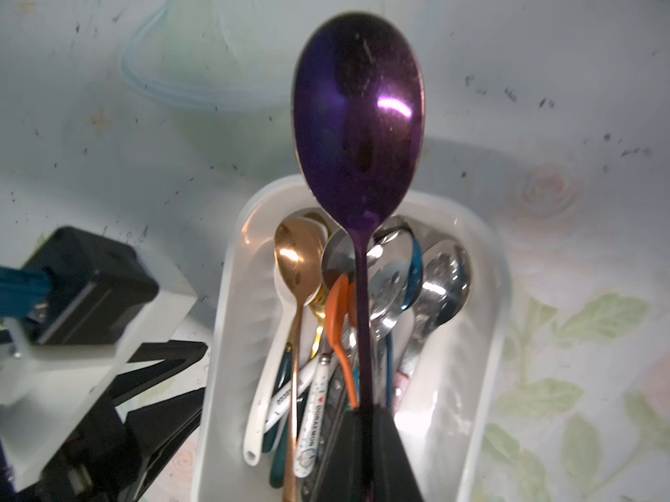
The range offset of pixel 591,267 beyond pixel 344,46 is 10 centimeters.
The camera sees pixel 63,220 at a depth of 30 centimeters.
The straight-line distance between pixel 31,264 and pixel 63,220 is 25 centimeters.
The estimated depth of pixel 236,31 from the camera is 25 centimeters.
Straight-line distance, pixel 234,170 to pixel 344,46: 19 centimeters.
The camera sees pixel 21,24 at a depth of 31 centimeters.
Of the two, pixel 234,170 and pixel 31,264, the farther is pixel 234,170.
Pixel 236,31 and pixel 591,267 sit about 33 centimeters from each other.
